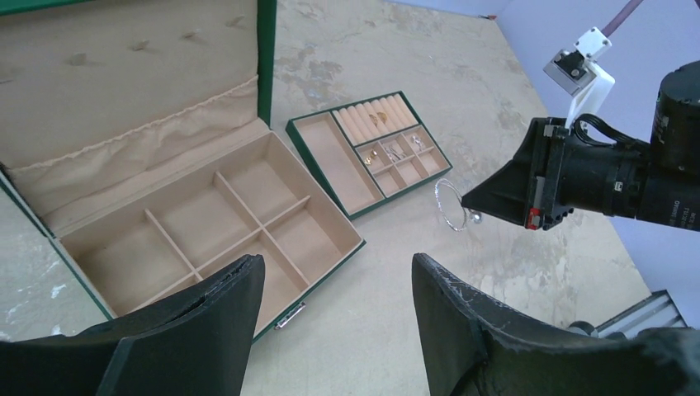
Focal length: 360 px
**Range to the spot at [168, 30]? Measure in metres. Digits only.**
0.261

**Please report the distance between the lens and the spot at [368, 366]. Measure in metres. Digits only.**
0.399

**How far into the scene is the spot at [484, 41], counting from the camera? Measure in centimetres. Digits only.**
81.6

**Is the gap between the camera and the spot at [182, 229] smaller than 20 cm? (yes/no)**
no

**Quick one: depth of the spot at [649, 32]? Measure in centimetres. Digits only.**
64.5

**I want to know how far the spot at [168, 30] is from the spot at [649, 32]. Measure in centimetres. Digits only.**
80.1

